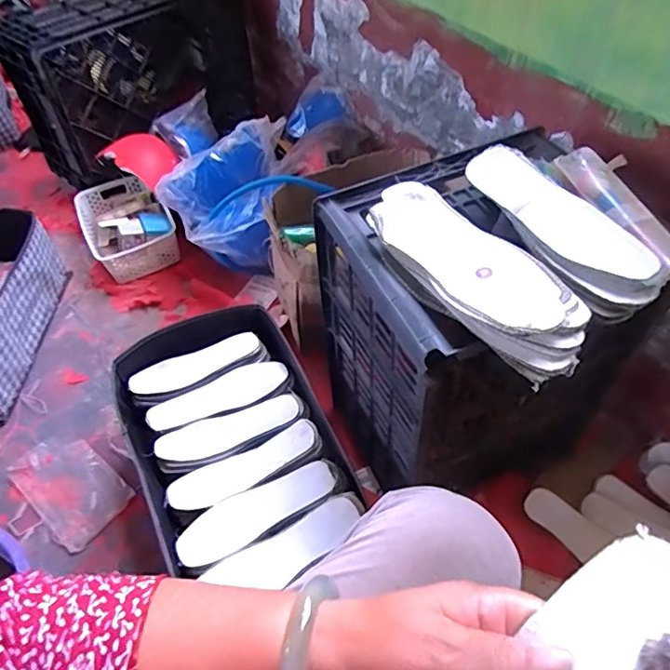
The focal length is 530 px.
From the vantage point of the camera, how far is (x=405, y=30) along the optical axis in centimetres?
100.6

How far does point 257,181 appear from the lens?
1.063 m

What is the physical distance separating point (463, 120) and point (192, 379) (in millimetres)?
667

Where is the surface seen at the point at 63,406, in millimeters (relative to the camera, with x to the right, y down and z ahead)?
(-530, 139, 1043)

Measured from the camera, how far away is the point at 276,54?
157.1cm

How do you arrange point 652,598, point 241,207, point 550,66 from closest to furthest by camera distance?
1. point 652,598
2. point 550,66
3. point 241,207

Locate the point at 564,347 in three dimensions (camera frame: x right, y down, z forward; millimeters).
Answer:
(200, 11, 464)

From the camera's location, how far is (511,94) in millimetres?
851

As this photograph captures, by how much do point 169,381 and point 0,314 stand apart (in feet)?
1.217

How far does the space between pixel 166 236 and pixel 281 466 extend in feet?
2.230

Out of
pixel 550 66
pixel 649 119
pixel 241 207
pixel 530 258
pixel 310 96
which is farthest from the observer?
pixel 310 96

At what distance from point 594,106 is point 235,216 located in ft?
2.168

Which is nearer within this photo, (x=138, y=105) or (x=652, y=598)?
(x=652, y=598)

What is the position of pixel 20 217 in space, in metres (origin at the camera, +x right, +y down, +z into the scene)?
(-0.694, -0.259, 1.175)

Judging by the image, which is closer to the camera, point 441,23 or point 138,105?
point 441,23

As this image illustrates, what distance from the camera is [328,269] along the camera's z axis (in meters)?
0.702

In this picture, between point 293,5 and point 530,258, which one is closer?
point 530,258

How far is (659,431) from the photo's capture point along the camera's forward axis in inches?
35.09

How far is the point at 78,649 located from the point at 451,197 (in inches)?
22.00

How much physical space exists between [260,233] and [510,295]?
733 millimetres

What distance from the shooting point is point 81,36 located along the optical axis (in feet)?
3.896

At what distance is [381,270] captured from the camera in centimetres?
55.8

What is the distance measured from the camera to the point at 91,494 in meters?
0.917
